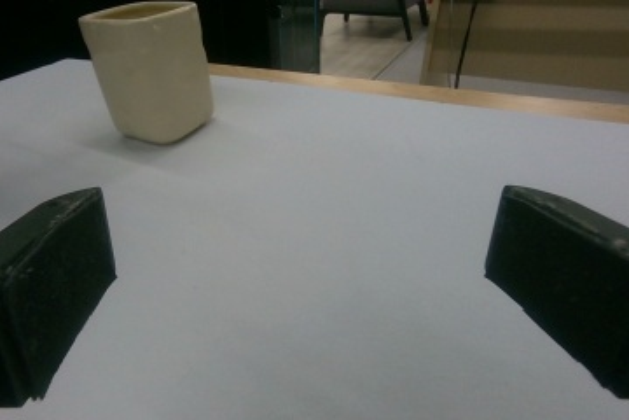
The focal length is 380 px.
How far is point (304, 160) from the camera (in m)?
0.316
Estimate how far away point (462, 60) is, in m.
1.347
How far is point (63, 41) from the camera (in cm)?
116.7
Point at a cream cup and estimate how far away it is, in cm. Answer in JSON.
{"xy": [149, 70], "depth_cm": 30.6}
